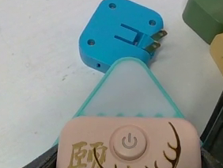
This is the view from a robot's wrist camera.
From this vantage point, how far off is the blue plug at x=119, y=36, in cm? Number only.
25.3

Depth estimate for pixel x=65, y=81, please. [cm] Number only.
25.0

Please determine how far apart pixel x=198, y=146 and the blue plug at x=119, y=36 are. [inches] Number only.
5.9

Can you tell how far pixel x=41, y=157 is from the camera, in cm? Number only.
12.7

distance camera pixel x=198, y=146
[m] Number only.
0.118

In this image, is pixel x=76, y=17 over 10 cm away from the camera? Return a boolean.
true

